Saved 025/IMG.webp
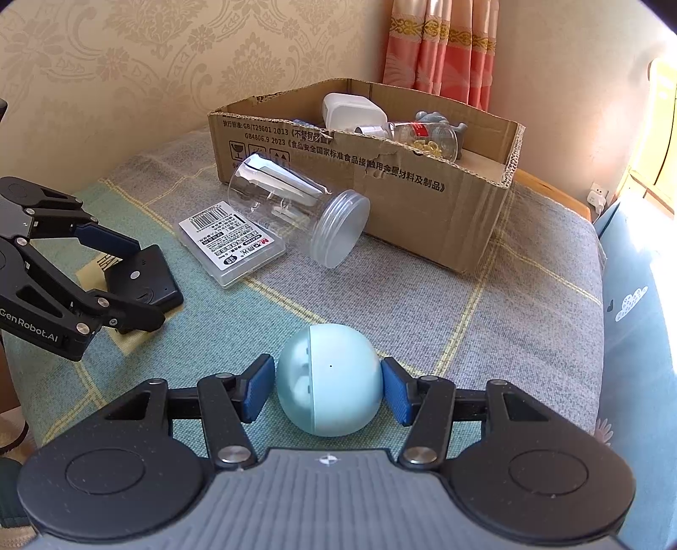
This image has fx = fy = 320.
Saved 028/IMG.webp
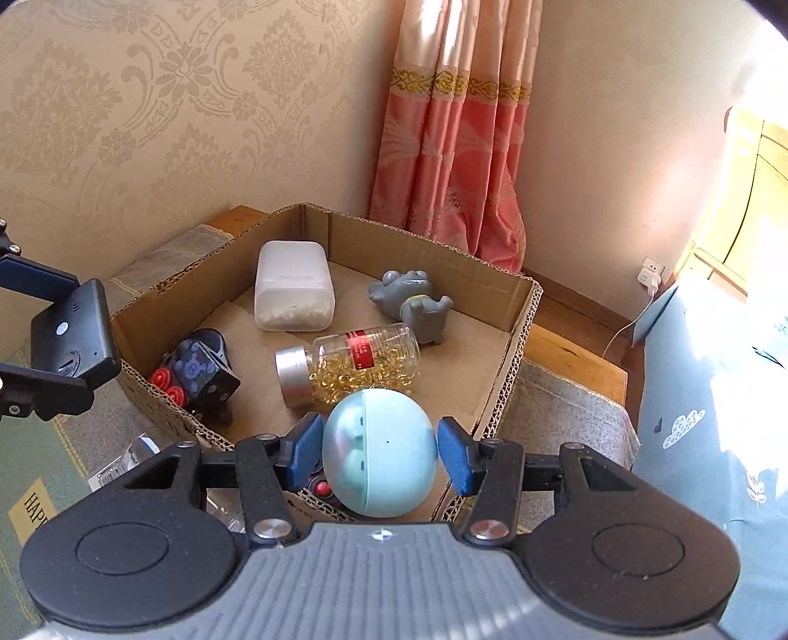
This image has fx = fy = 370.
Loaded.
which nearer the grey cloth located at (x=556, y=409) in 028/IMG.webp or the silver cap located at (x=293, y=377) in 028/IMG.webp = The silver cap.
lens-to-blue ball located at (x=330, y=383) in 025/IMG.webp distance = 12 cm.
